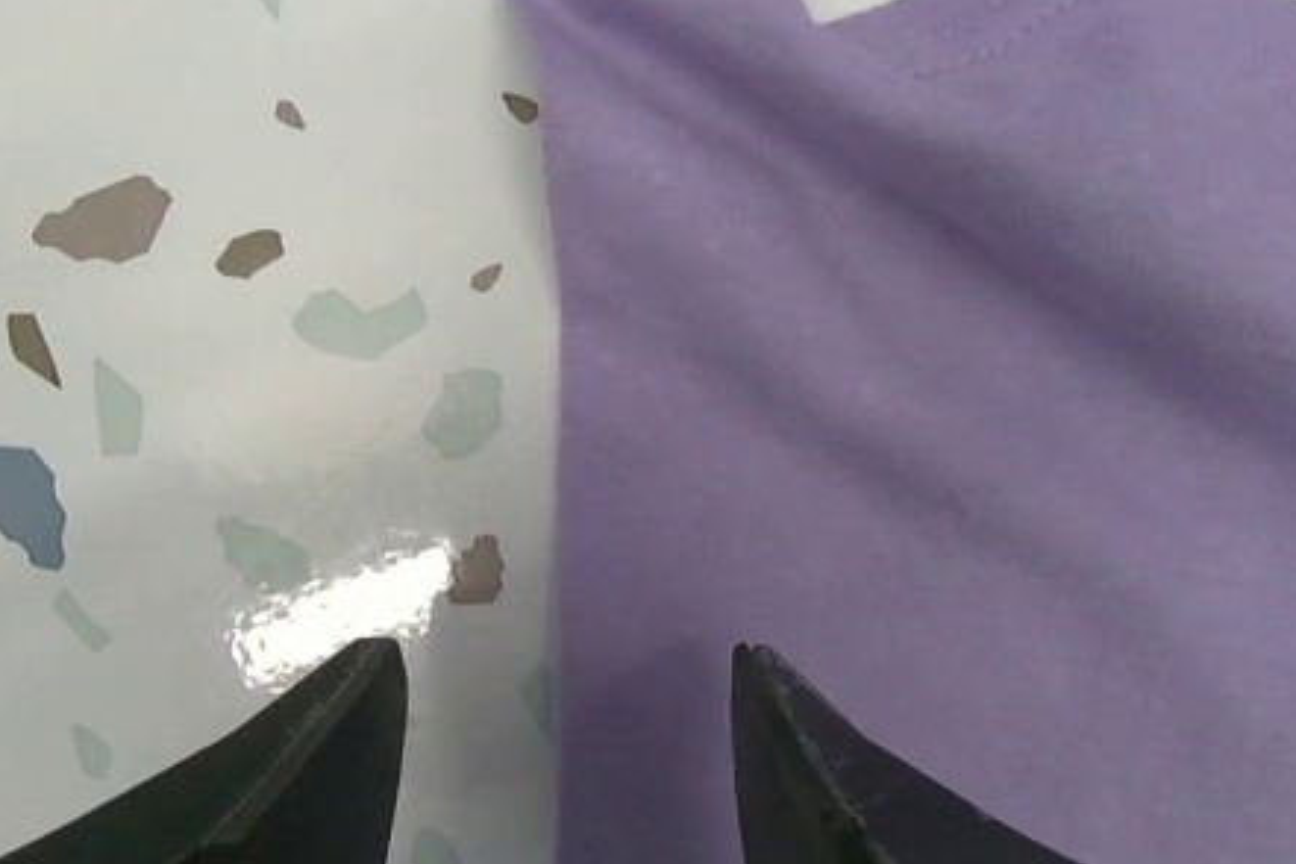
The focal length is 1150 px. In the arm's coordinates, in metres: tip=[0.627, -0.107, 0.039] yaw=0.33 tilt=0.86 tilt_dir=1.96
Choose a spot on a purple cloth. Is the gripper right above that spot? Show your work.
Purple cloth: at (1056, 324)
Spot straight below the gripper: (579, 642)
Error right in the image ≈ 0.070 m
Error up in the image ≈ 0.047 m
Image right, in the arm's axes = (cos(yaw), sin(yaw)) = (cos(0.33), sin(0.33)) = (0.946, 0.324)
Image up, in the arm's axes = (-sin(yaw), cos(yaw)) = (-0.324, 0.946)
Move = error right × image right + error up × image up = 0.070 × (0.946, 0.324) + 0.047 × (-0.324, 0.946) = (0.051, 0.067) m
Target = tip + move = (0.627, -0.107) + (0.051, 0.067) = (0.678, -0.040) m
Length of the move = √(0.051² + 0.067²) = 0.084 m
Lined up (within 0.02 m)? 0.084 ≥ 0.02, so no
